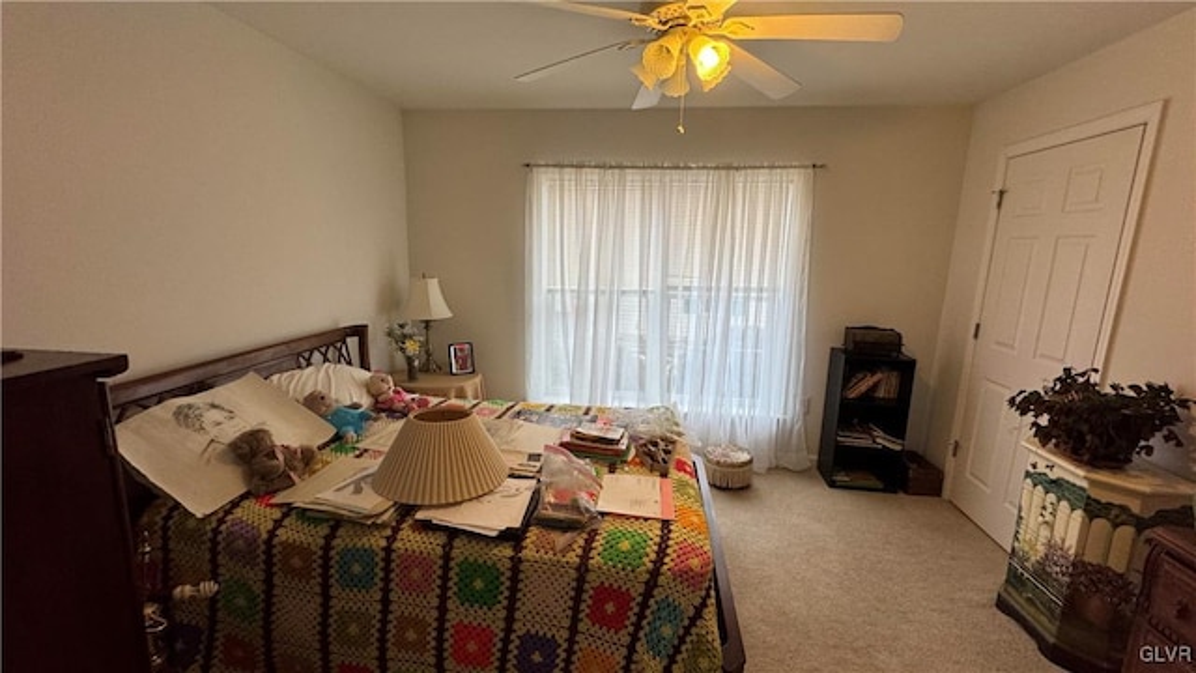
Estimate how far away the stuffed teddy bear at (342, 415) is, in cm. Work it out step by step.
Opposite edges: (305, 395), (363, 434)
Real size: about 31.2 cm
Size in the image = sqrt((363 - 305)^2 + (434 - 395)^2) = 70 px
Focal length: about 480 px
Distance = focal length * real size / size in the image = 480 * 31.2 / 70 = 213.9 cm
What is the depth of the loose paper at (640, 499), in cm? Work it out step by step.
Opposite edges: (598, 493), (674, 502)
Real size: about 26.8 cm
Size in the image = sqrt((674 - 598)^2 + (502 - 493)^2) = 77 px
Distance = focal length * real size / size in the image = 480 * 26.8 / 77 = 167.1 cm
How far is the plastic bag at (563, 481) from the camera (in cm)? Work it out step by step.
Opposite edges: (564, 448), (564, 528)
Real size: about 27.7 cm
Size in the image = 528 - 448 = 80 px
Distance = focal length * real size / size in the image = 480 * 27.7 / 80 = 166.2 cm
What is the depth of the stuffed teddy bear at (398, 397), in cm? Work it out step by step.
Opposite edges: (371, 374), (427, 407)
Real size: about 33.2 cm
Size in the image = sqrt((427 - 371)^2 + (407 - 374)^2) = 65 px
Distance = focal length * real size / size in the image = 480 * 33.2 / 65 = 245.2 cm
